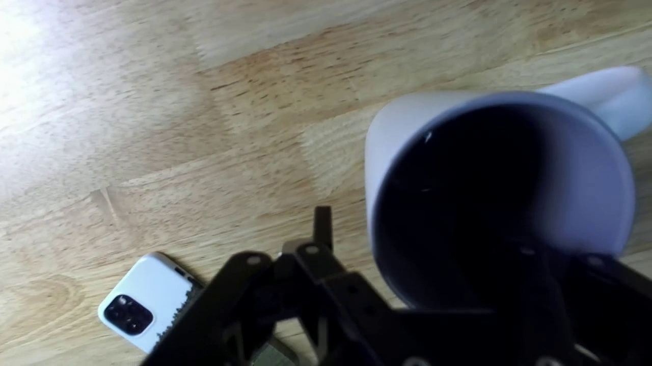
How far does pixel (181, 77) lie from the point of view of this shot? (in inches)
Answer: 9.2 in
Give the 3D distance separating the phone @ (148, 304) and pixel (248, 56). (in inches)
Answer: 7.6 in
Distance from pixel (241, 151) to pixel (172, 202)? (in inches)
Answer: 2.4 in
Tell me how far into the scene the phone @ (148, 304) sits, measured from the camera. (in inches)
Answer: 10.8 in
